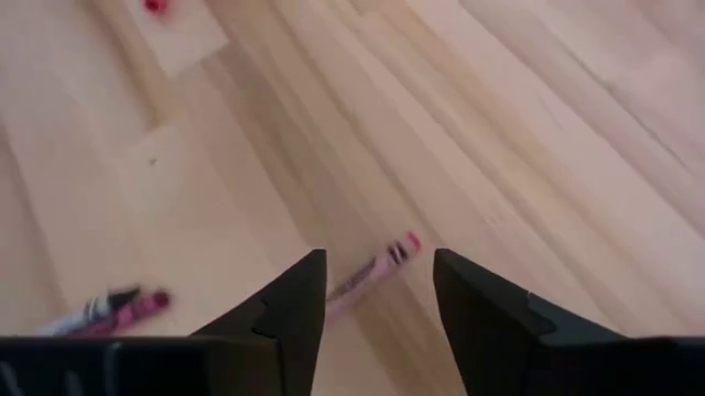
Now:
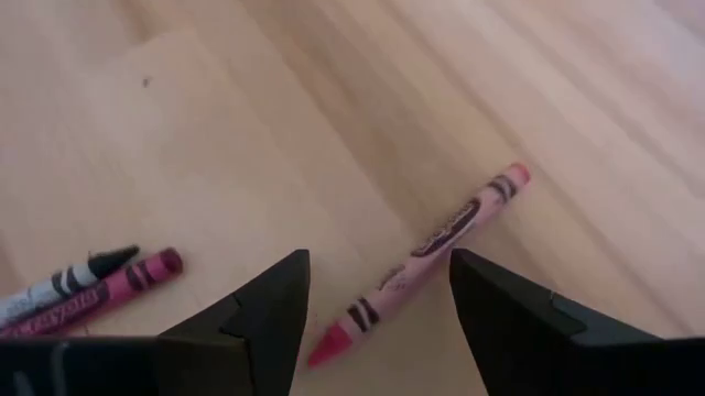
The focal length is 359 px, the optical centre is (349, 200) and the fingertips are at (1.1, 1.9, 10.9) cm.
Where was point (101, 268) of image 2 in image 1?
[115, 303]
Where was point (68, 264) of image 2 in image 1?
[95, 298]
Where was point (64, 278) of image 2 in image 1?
[91, 309]
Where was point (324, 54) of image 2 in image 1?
[279, 137]
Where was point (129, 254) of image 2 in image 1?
[133, 293]
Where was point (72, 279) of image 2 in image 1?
[95, 310]
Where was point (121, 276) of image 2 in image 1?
[127, 309]
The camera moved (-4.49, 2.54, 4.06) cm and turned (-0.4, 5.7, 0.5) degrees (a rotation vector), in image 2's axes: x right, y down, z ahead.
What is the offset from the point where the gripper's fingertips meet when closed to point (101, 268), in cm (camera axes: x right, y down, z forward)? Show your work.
In image 1: (115, 303)
Lens distortion: small
With the camera's turn undone = (115, 303) rotated by (0.4, -5.7, -0.5) degrees = (62, 310)
Shift in y = 310 − 268 = 42 px
Pixels from centre = 310 − 200 = 110 px
Depth = (focal length × move down − pixels from centre × move ahead) / shift = (359 × 2.54 − 110 × 4.06) / 42 = (911.86 − 446.6) / 42 = 465.26 / 42 = 11.1 cm
Right of the camera = (x − centre x) × depth / focal length = (101 − 349) × 11.1 / 359 = -7.7 cm
Down from the camera = (y − centre y) × depth / focal length = (268 − 200) × 11.1 / 359 = 2.1 cm
Offset = (right, down, depth) − fingertips = (-7.7, 2.1, 11.1) − (1.1, 1.9, 10.9) = (-8.8, 0.2, 0.2) cm
If I closed now, would that point be between the fingertips? no
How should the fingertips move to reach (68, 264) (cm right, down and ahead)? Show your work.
In image 1: (95, 298)
Lens distortion: small
With the camera's turn undone = (95, 298) rotated by (0.4, -5.7, -0.5) degrees = (39, 306)
Shift in y = 306 − 264 = 42 px
Pixels from centre = 306 − 200 = 106 px
Depth = (focal length × move down − pixels from centre × move ahead) / shift = (359 × 2.54 − 106 × 4.06) / 42 = (911.86 − 430.36) / 42 = 481.5 / 42 = 11.5 cm
Right of the camera = (x − centre x) × depth / focal length = (68 − 349) × 11.5 / 359 = -9.0 cm
Down from the camera = (y − centre y) × depth / focal length = (264 − 200) × 11.5 / 359 = 2.1 cm
Offset = (right, down, depth) − fingertips = (-9.0, 2.1, 11.5) − (1.1, 1.9, 10.9) = (-10.1, 0.2, 0.6) cm
If I closed now, would that point be between the fingertips? no
